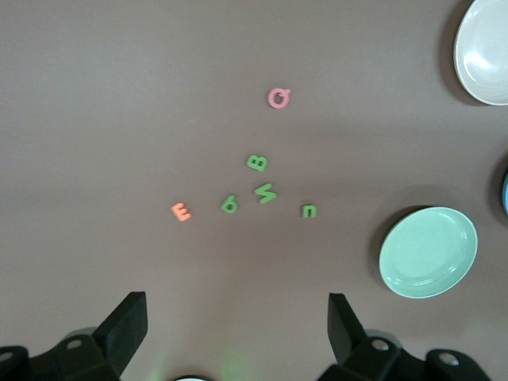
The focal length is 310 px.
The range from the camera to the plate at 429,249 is 24 inches.
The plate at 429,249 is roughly 8 inches across.
